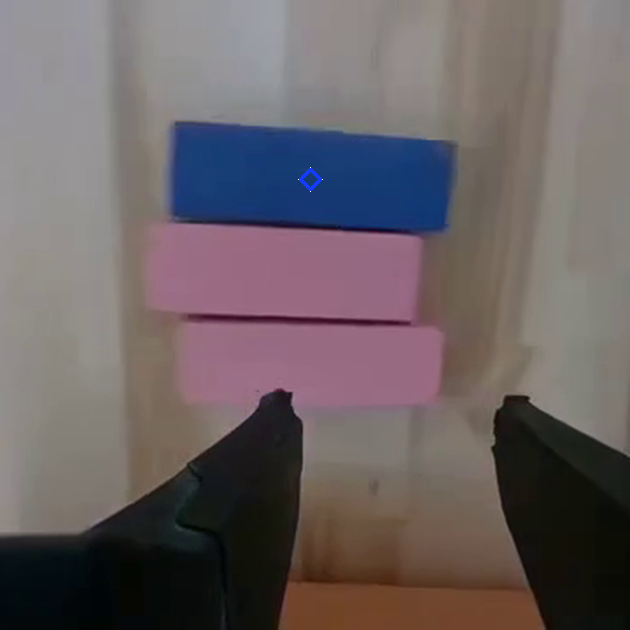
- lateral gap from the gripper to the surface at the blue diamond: Left: 20 mm
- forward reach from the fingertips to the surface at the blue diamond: 58 mm
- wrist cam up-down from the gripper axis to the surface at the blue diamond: Up: 39 mm
